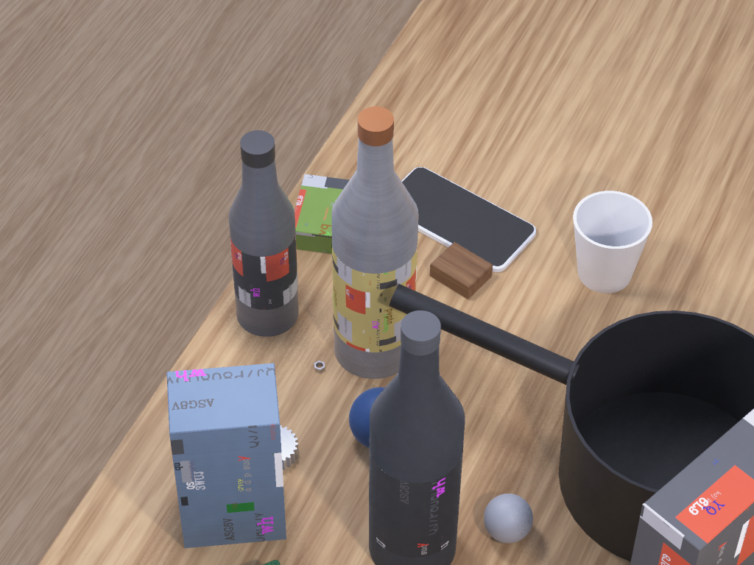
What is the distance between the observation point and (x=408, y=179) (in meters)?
1.90

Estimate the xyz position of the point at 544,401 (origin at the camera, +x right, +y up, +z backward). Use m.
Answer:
(0.155, -0.110, -1.721)

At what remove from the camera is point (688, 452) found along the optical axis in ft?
5.51

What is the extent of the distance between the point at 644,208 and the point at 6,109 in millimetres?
1781

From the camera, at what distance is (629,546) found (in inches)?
62.67

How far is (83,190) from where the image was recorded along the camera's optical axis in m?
3.16

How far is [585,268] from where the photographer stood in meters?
1.79

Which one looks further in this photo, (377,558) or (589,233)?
(589,233)

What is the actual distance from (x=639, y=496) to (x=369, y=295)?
0.986ft

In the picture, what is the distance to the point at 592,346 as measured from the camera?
1.63 m

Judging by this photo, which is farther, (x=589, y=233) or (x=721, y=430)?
(x=589, y=233)

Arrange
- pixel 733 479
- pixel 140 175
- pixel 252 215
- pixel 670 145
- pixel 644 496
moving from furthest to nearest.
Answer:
pixel 140 175, pixel 670 145, pixel 252 215, pixel 644 496, pixel 733 479

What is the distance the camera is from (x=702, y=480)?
4.336ft

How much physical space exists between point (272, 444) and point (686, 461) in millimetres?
399

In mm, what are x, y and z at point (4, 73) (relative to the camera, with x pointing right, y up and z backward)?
(-672, 378, -3350)

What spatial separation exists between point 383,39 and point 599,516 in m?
1.95

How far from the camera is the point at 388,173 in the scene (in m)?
1.57
